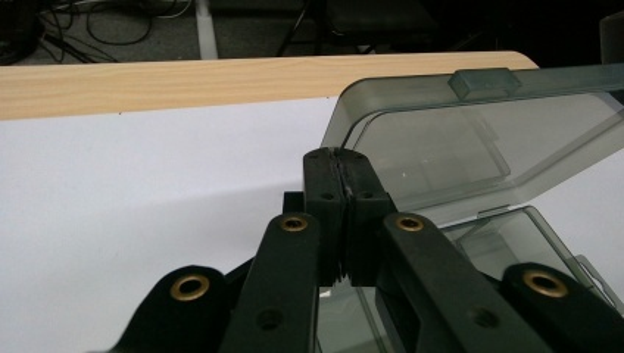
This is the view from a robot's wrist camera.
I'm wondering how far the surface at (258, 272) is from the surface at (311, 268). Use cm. approximately 1.0 cm
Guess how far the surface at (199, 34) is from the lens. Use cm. approximately 138.4 cm
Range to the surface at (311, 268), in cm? approximately 6.1 cm
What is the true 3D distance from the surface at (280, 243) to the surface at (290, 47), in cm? approximately 146.5 cm
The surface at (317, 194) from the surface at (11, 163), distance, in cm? approximately 26.9 cm
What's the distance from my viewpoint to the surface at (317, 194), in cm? approximately 8.5 cm
